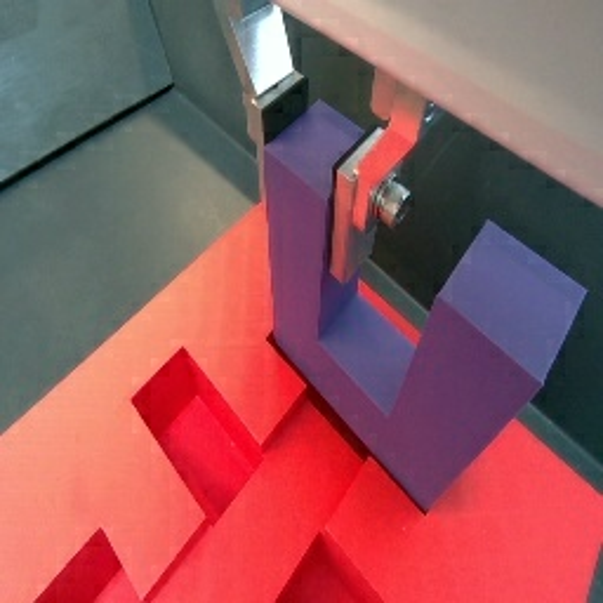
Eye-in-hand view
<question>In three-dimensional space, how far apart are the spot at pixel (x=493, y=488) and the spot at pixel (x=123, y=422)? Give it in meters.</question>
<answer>0.181</answer>
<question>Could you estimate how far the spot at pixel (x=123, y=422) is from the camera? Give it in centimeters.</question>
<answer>18.2</answer>
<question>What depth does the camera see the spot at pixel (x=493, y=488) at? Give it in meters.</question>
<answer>0.172</answer>
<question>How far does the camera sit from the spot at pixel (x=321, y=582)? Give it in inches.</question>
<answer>7.4</answer>
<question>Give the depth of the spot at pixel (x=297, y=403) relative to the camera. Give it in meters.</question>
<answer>0.195</answer>
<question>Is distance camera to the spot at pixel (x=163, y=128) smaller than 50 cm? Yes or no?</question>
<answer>yes</answer>
